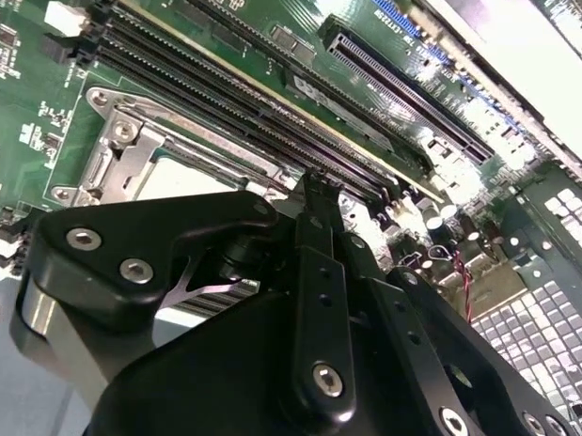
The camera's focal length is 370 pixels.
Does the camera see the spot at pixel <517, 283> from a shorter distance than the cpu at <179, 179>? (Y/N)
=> N.
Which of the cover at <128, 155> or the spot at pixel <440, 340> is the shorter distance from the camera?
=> spot at pixel <440, 340>
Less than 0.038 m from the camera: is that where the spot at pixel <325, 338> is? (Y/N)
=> N.
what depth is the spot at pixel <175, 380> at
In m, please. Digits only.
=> 0.060
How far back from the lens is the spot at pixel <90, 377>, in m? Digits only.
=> 0.066
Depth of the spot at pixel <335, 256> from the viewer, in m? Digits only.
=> 0.122
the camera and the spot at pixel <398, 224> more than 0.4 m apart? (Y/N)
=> N.
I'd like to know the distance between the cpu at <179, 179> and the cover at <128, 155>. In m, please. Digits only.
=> 0.022
